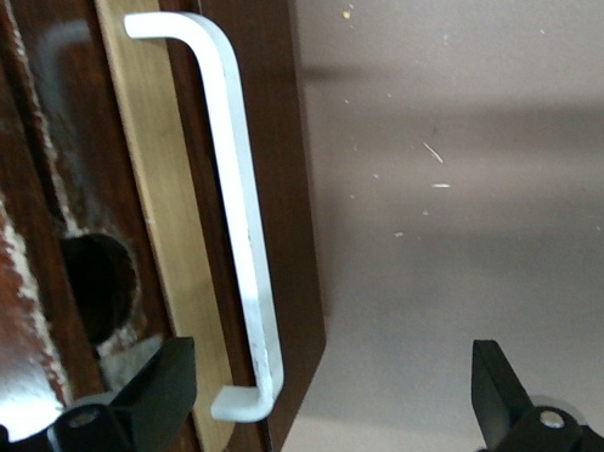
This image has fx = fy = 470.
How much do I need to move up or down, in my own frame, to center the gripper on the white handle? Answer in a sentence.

Relative to where the jaws point in the wrist view, the white handle is 4.0cm down.

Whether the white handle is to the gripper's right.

nope

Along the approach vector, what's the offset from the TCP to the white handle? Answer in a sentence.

The forward offset of the white handle from the gripper's fingertips along the approach axis is 3.3cm.

